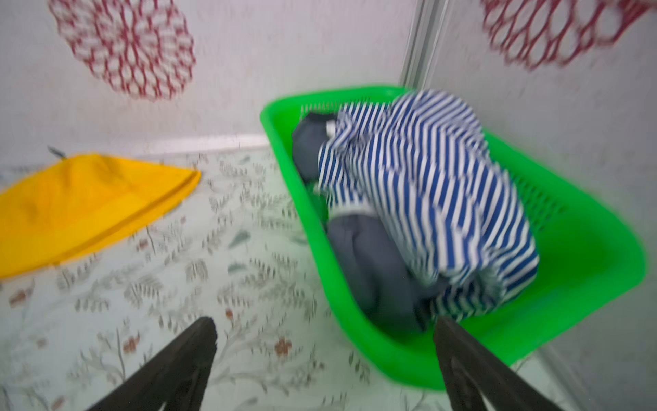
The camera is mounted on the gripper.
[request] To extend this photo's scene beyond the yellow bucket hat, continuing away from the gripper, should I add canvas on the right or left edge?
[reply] left
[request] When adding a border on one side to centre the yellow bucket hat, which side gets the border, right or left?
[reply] left
